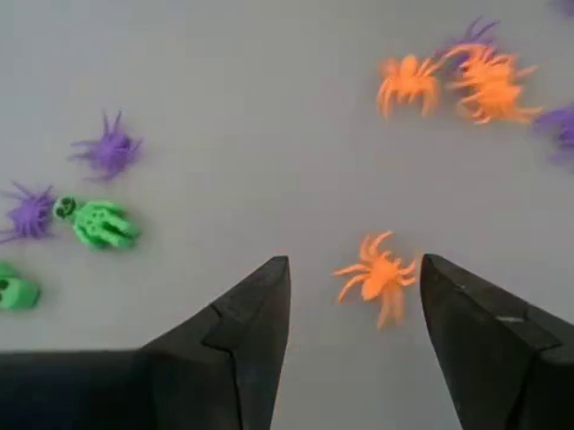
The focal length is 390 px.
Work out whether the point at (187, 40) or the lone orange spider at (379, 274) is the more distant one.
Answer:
point at (187, 40)
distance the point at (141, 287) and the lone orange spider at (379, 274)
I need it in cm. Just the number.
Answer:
9.3
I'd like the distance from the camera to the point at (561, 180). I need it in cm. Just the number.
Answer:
13.6
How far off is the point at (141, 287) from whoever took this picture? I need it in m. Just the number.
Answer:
0.158
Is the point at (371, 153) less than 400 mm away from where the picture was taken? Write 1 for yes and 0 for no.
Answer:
1
